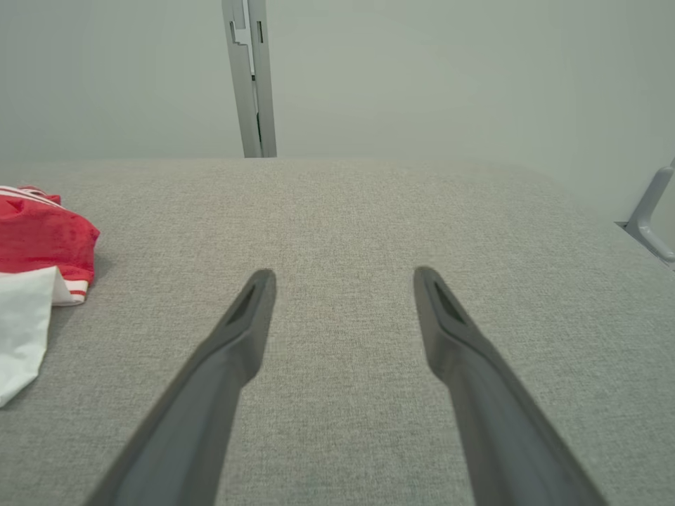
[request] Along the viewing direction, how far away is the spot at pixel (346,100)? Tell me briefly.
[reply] 73.0 centimetres from the camera.
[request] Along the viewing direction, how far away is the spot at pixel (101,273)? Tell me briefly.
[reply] 24.8 centimetres from the camera.
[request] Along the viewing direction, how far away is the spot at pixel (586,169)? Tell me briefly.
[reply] 86.4 centimetres from the camera.
